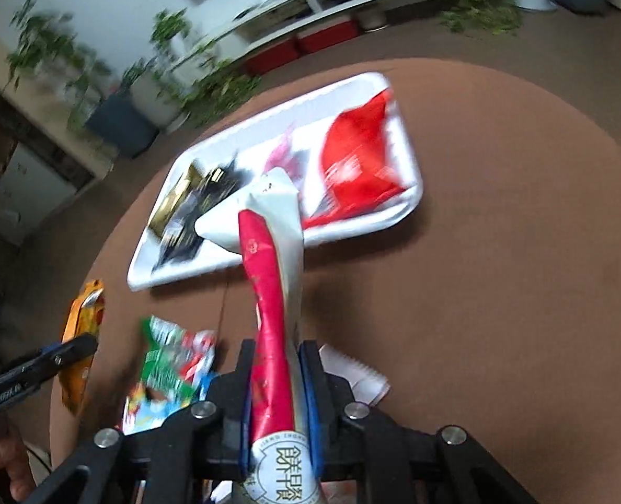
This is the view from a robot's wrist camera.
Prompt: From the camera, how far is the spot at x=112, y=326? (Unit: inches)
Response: 11.9 in

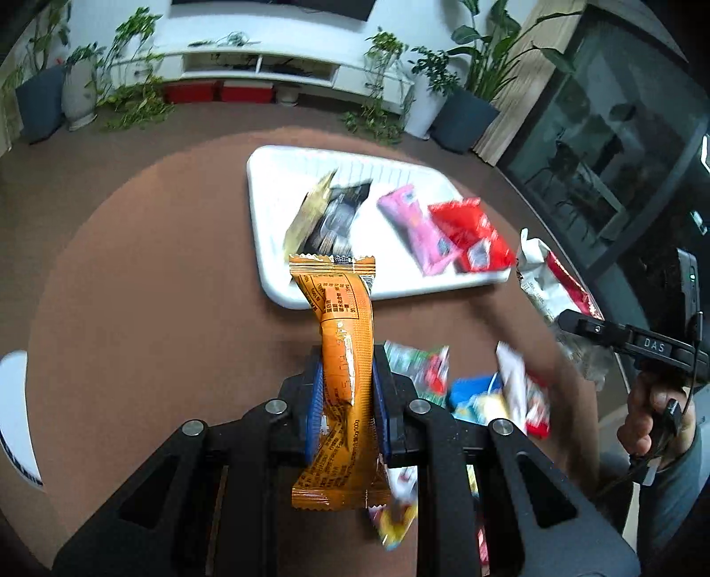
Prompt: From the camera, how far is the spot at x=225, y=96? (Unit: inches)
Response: 55.4 in

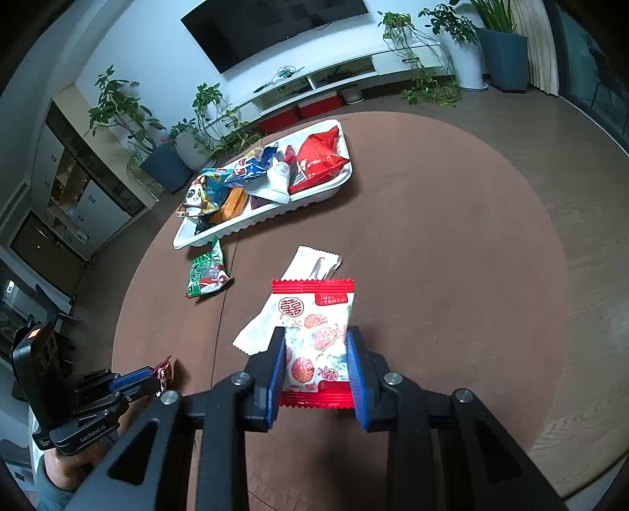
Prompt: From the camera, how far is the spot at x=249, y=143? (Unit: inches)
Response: 71.7 in

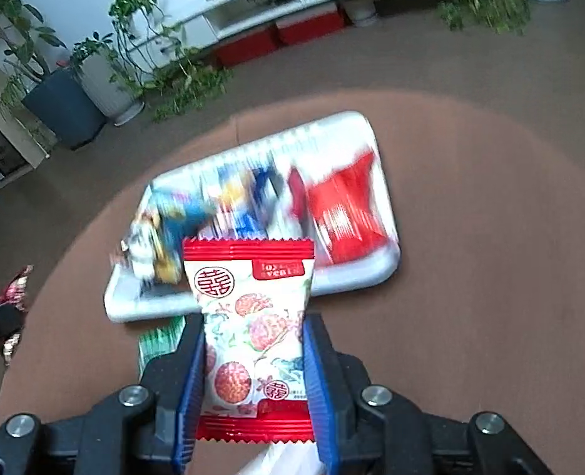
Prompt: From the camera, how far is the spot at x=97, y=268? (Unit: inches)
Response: 17.7 in

